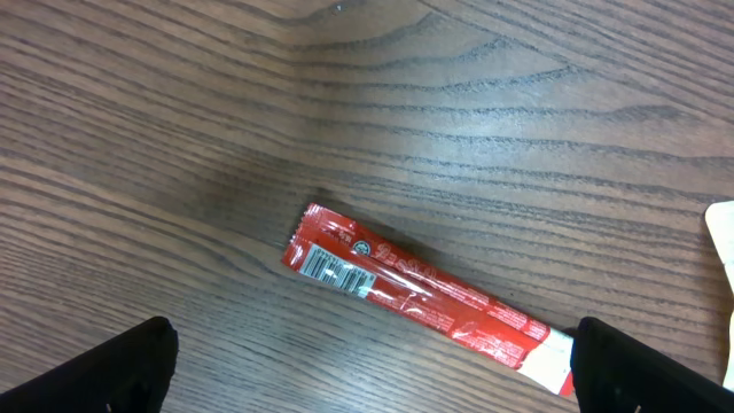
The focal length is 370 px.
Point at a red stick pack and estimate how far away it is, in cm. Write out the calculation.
Position in the image: (337, 252)
Edges: (427, 326), (450, 276)
Apparent size = √((450 − 427)² + (326 − 276)²) = 55 px
Actual size ≈ 2.6 cm
Depth = focal length × actual size ÷ apparent size = 370 × 2.6 ÷ 55 = 17.5 cm
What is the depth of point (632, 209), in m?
0.17
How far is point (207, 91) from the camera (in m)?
0.16
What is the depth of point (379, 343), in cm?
18.6
